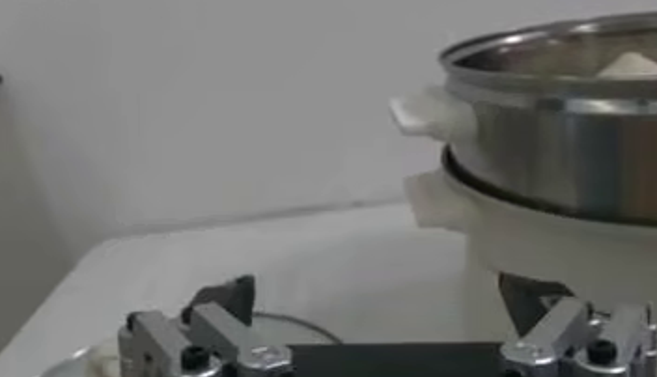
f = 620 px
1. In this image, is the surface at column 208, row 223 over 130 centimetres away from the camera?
Nope
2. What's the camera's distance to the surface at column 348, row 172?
77.1 centimetres
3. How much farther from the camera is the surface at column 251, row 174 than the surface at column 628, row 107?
49.7 centimetres
